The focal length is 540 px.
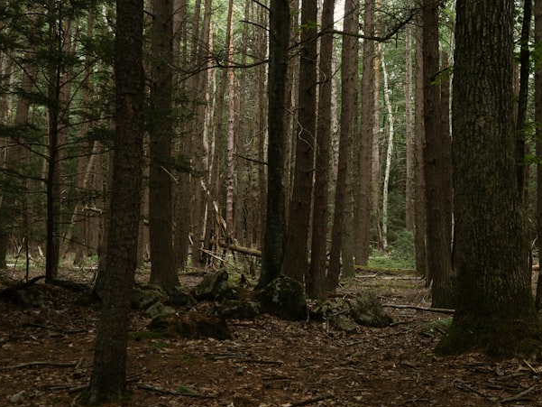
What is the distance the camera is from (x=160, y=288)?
952 cm

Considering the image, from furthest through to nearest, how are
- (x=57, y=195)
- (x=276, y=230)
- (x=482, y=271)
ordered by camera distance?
(x=57, y=195)
(x=276, y=230)
(x=482, y=271)

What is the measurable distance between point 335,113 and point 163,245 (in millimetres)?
14876

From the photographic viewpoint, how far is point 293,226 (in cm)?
1007

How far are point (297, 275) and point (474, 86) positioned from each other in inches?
218

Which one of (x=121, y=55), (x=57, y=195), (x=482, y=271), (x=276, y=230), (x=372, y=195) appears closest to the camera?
(x=121, y=55)

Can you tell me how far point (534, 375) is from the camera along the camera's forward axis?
16.6 ft

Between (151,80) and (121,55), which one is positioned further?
(151,80)

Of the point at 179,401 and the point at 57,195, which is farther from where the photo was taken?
the point at 57,195

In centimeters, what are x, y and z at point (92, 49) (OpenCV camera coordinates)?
(-267, -233, 848)

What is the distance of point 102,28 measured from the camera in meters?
9.03

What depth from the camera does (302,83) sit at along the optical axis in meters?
10.0

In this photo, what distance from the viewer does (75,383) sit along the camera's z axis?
210 inches

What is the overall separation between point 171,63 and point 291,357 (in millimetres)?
5633

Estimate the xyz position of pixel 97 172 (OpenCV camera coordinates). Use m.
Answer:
(-6.22, -1.12, 20.43)

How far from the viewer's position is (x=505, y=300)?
561 centimetres

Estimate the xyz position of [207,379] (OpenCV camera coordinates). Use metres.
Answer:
(-0.63, 1.79, 5.60)

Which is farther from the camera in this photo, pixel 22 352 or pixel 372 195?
pixel 372 195

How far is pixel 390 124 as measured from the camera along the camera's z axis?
33.4 metres

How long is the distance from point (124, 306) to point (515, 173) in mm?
4340

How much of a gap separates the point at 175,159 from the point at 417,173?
11.6m

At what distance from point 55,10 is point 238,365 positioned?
603 cm

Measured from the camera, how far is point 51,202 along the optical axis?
8701mm
